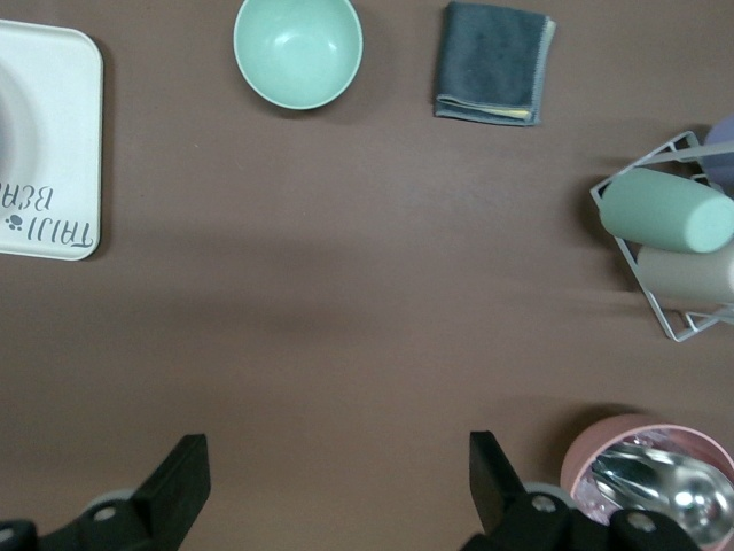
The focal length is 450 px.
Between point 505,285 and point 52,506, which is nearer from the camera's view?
point 505,285

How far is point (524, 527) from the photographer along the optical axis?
96 millimetres

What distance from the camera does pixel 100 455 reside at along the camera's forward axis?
0.591 metres

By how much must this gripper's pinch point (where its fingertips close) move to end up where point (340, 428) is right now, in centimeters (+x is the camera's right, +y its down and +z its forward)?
(-2.8, 14.0, 42.2)

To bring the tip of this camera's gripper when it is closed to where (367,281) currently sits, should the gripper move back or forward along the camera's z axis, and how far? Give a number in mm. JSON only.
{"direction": "forward", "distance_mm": 392}

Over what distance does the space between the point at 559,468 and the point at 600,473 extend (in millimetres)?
62

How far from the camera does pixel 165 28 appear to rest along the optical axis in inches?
20.06

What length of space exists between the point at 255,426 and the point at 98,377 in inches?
8.44

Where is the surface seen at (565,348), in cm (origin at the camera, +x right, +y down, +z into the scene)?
(25.2, 9.1, 56.9)

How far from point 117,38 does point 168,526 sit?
1.886 ft

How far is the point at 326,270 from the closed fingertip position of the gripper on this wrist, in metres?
0.398

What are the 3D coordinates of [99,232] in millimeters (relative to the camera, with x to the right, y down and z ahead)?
(-333, -55, 543)

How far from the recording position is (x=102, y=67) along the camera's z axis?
51.2cm

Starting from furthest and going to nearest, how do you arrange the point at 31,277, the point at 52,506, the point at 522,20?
the point at 52,506, the point at 31,277, the point at 522,20

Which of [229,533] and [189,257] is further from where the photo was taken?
[229,533]

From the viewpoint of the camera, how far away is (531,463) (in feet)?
1.947

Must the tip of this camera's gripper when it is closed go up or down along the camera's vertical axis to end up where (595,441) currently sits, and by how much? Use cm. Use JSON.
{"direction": "down", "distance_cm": 13.1}

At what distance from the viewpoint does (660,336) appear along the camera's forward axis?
22.30 inches

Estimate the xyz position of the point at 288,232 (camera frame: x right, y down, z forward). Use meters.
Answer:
(-0.100, -0.055, 0.546)

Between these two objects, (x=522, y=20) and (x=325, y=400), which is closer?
(x=522, y=20)

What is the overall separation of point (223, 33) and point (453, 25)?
0.265 m

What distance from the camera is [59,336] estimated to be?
1.859 ft

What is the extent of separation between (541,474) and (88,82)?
75.4 cm

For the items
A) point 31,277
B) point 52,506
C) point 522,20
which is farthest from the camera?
point 52,506

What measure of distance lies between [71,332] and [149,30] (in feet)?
1.258

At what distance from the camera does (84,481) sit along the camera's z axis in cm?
59.7

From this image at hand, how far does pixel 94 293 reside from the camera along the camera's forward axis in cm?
55.8
